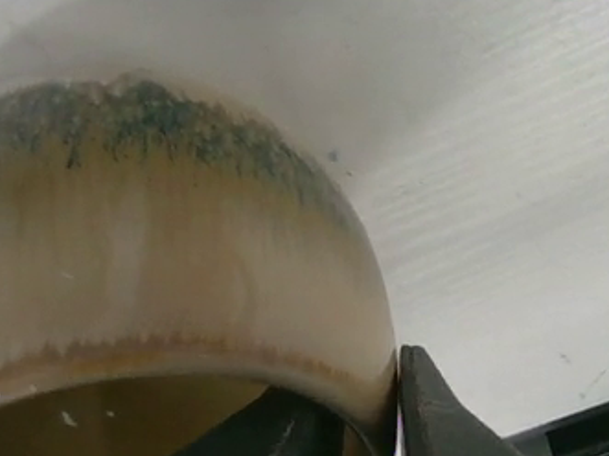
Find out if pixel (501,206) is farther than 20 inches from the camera no
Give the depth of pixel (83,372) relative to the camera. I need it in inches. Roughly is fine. 4
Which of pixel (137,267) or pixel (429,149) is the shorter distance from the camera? pixel (137,267)
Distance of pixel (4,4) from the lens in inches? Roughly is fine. 6
